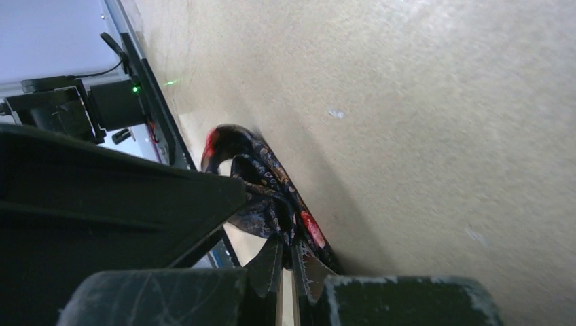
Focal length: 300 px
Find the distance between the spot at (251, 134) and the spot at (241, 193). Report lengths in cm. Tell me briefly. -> I'd say 4.3 centimetres.
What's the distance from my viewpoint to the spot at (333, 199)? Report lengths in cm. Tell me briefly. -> The camera is 11.8 centimetres from the spot at (333, 199).
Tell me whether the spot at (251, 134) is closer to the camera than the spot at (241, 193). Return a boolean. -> false
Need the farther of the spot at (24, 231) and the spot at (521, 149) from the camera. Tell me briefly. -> The farther one is the spot at (24, 231).
